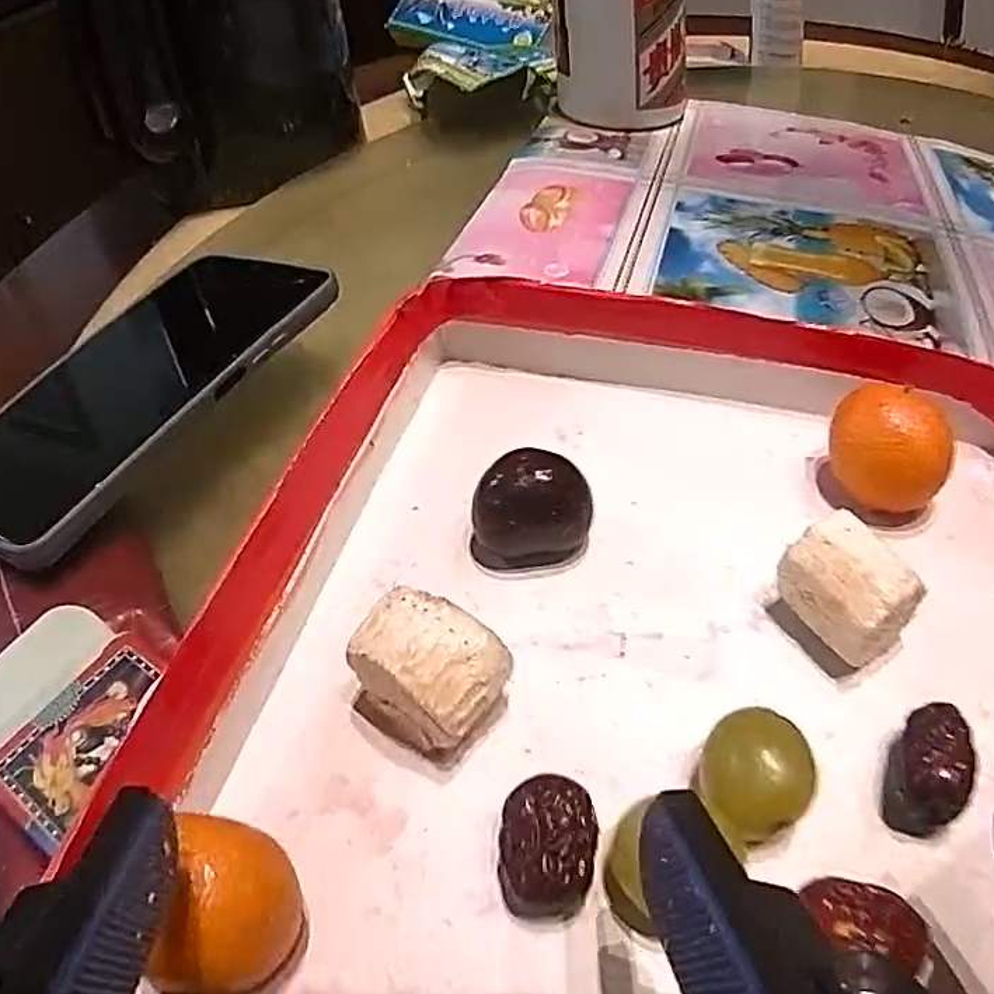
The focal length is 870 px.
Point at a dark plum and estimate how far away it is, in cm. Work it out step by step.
Pixel: (532, 508)
Endpoints: (471, 510), (593, 510)
Size in the image = 593 - 471 = 122 px
Real size ~ 2.9 cm
Depth = focal length * real size / size in the image = 870 * 2.9 / 122 = 20.7 cm
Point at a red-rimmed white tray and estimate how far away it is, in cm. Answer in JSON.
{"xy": [279, 582], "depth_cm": 20.2}
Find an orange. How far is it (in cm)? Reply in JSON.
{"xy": [223, 904], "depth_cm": 13.1}
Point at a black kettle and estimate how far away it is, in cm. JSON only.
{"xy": [209, 7], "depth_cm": 41.5}
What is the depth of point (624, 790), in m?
0.170
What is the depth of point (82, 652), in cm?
22.6
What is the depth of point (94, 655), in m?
0.225
